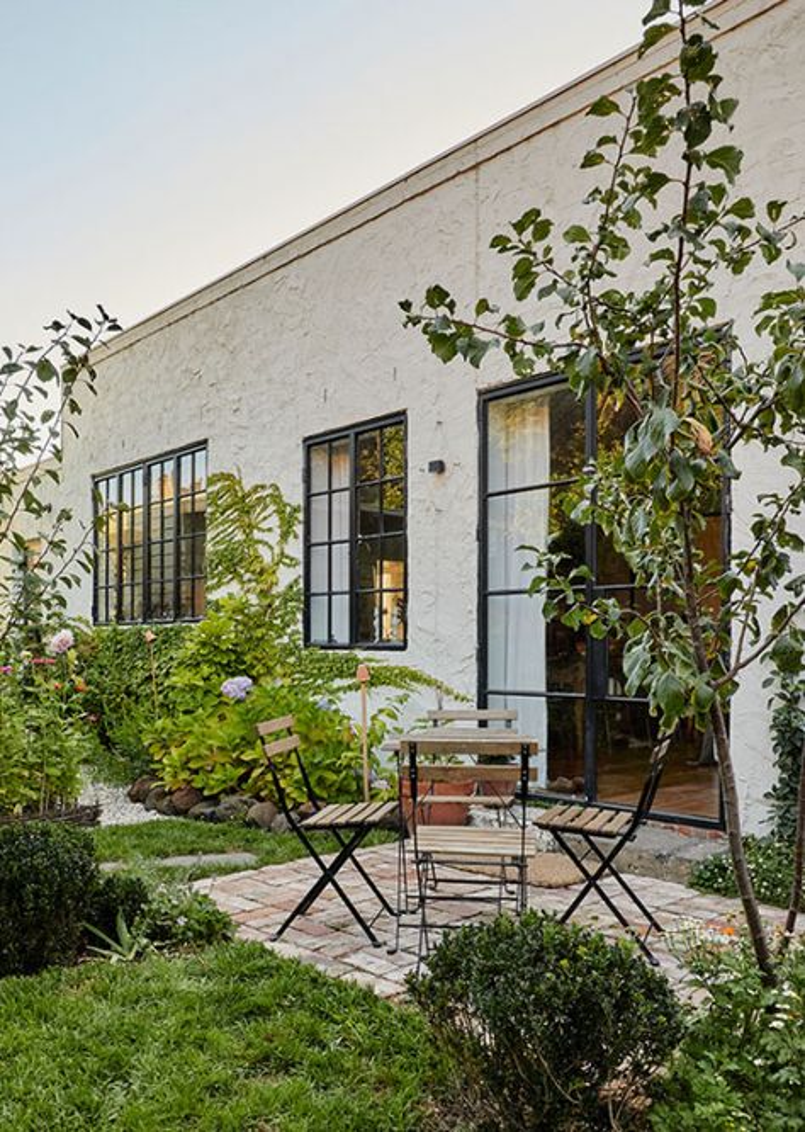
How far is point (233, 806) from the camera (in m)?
6.504
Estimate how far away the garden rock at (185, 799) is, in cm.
692.6
